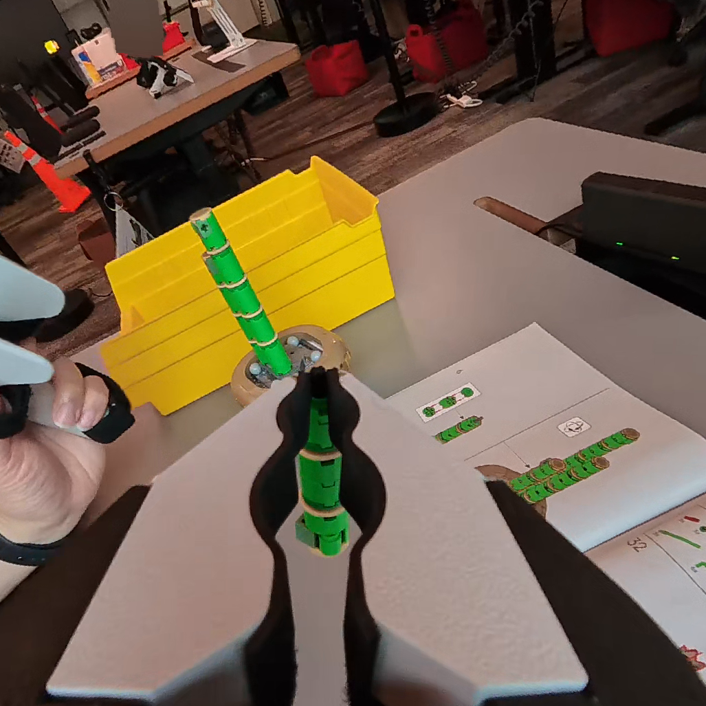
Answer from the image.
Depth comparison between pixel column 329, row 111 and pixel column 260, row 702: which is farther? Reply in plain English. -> In this photo, of pixel column 329, row 111 and pixel column 260, row 702, the more distant one is pixel column 329, row 111.
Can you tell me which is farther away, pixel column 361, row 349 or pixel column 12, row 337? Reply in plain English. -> When pixel column 361, row 349 and pixel column 12, row 337 are compared by camera distance, the farther is pixel column 361, row 349.
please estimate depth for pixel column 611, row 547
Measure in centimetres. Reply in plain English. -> Relative to the camera, pixel column 611, row 547 sits at a depth of 28.9 cm.
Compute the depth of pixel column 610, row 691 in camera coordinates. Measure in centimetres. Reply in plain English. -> In camera coordinates, pixel column 610, row 691 has a depth of 6.0 cm.
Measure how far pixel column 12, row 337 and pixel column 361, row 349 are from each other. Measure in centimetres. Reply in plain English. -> Measured point to point, pixel column 12, row 337 and pixel column 361, row 349 are 29.3 cm apart.
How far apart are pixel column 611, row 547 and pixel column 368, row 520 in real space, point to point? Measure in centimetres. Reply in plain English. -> The vector from pixel column 611, row 547 to pixel column 368, row 520 has a length of 24.6 cm.
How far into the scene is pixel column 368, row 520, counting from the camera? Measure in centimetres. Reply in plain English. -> Looking through the camera, pixel column 368, row 520 is about 9.6 cm away.
